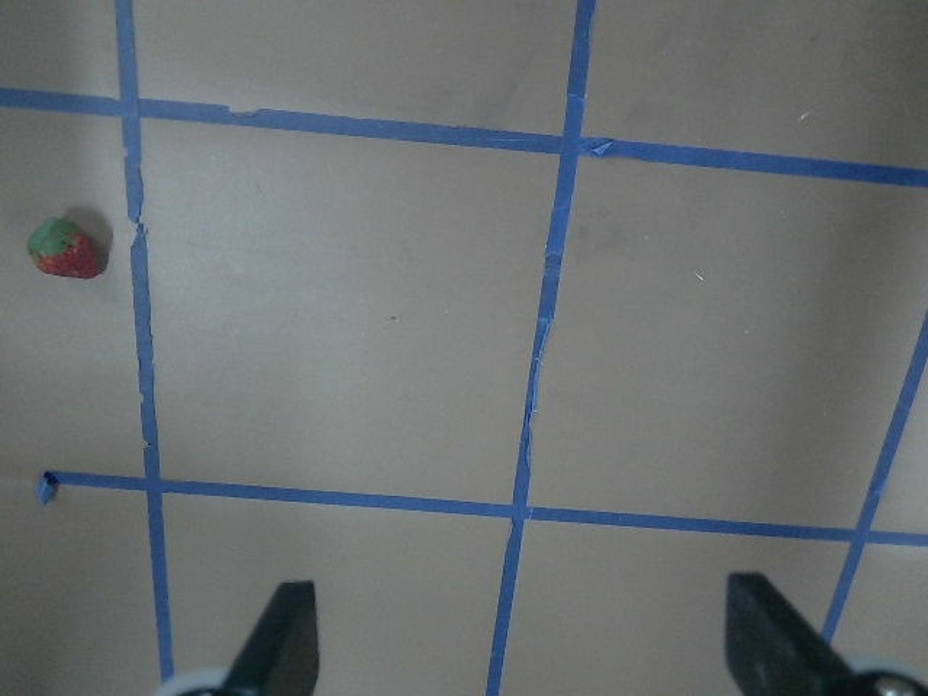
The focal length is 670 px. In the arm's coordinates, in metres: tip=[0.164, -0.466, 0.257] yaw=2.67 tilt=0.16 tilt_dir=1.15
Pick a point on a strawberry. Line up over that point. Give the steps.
Strawberry: pixel (63, 250)
Going straight down, the gripper lands at: (485, 333)
Gap right in the picture ≈ -0.229 m
Gap up in the picture ≈ 0.061 m
Picture right, in the arm's axes = (cos(yaw), sin(yaw)) = (cos(2.67), sin(2.67)) = (-0.891, 0.454)
Picture up, in the arm's axes = (-sin(yaw), cos(yaw)) = (-0.454, -0.891)
Move = gap right × picture right + gap up × picture up = -0.229 × (-0.891, 0.454) + 0.061 × (-0.454, -0.891) = (0.176, -0.158) m
Goal = tip + move = (0.164, -0.466) + (0.176, -0.158) = (0.340, -0.624) m
Length of the move = √(0.176² + (-0.158)²) = 0.237 m
Lined up to begin with (within 0.02 m)? 0.237 ≥ 0.02, so no
